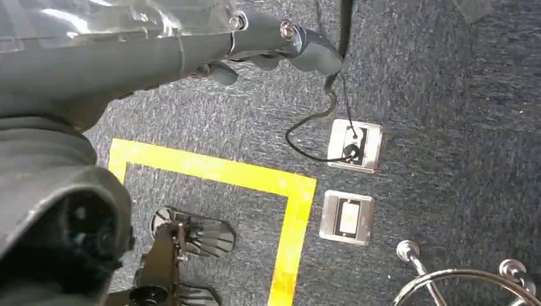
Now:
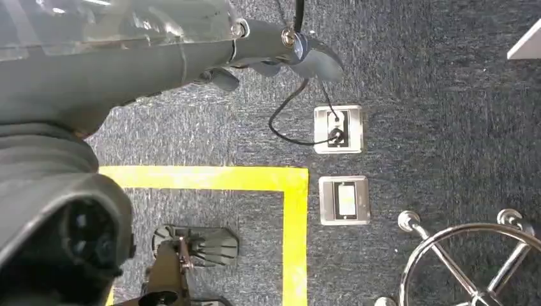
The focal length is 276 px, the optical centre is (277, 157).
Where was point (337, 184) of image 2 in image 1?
[342, 200]
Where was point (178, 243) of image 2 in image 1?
[176, 229]
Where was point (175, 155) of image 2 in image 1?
[188, 141]
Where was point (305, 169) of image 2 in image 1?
[313, 179]
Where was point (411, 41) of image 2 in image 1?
[448, 67]
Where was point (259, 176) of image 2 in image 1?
[267, 178]
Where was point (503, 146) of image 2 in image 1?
[522, 195]
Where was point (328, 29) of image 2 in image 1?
[363, 40]
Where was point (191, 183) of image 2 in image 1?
[199, 171]
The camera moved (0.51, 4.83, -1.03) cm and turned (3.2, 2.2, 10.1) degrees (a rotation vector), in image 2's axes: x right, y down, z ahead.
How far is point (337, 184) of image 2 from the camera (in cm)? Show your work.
In image 1: (342, 200)
Lens distortion: small
Corrected for the turn = (342, 200) rotated by (-3.2, -2.2, -10.1) degrees = (339, 204)
Parallax in y = 204 - 184 = 20 px
Pixels from centre = 204 - 157 = 47 px
Depth = (focal length * move down - pixels from centre * move ahead) / parallax = (276 * 4.83 - 47 * (-1.03)) / 20 = (1333.08 - (-48.41)) / 20 = 1381.49 / 20 = 69.1 cm
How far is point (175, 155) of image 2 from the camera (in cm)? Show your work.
In image 1: (188, 141)
Lens distortion: small
Corrected for the turn = (188, 141) rotated by (-3.2, -2.2, -10.1) degrees = (176, 173)
Parallax in y = 173 - 155 = 18 px
Pixels from centre = 173 - 157 = 16 px
Depth = (focal length * move down - pixels from centre * move ahead) / parallax = (276 * 4.83 - 16 * (-1.03)) / 18 = (1333.08 - (-16.48)) / 18 = 1349.56 / 18 = 75.0 cm
